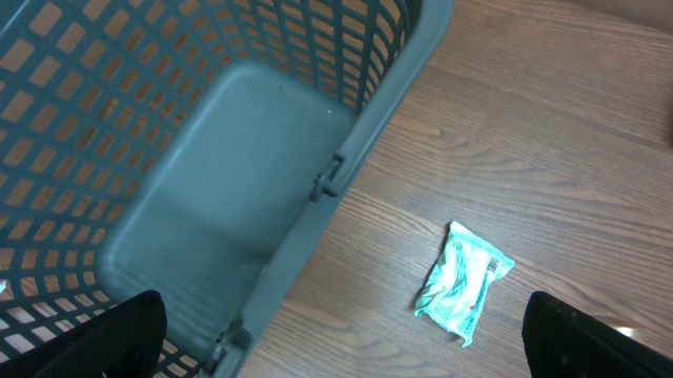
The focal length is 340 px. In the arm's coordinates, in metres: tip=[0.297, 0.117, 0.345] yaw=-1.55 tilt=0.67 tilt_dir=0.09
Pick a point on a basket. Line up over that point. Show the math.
Basket: at (197, 111)
Spot straight below the gripper: (351, 273)
Gap right in the image ≈ -0.211 m
Gap up in the image ≈ 0.215 m
Image right, in the arm's axes = (cos(yaw), sin(yaw)) = (cos(-1.55), sin(-1.55)) = (0.021, -1.000)
Image up, in the arm's axes = (-sin(yaw), cos(yaw)) = (1.000, 0.021)
Move = gap right × image right + gap up × image up = -0.211 × (0.021, -1.000) + 0.215 × (1.000, 0.021) = (0.211, 0.216) m
Goal = tip + move = (0.297, 0.117) + (0.211, 0.216) = (0.508, 0.333) m
Length of the move = √(0.211² + 0.216²) = 0.302 m
Lined up to begin with (within 0.02 m)? 0.302 ≥ 0.02, so no
